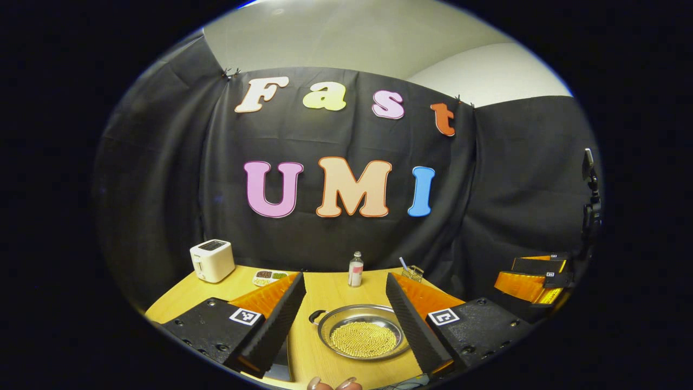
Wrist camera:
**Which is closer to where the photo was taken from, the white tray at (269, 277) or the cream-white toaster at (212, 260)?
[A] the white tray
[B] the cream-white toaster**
B

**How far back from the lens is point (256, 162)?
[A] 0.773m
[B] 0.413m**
A

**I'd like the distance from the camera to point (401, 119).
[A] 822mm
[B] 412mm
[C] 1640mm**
A

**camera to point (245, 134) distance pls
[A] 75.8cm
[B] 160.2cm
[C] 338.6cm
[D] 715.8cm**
A

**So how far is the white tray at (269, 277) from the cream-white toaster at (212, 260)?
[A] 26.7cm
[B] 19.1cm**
A

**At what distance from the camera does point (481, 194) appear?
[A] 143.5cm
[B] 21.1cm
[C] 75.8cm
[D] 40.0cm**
C

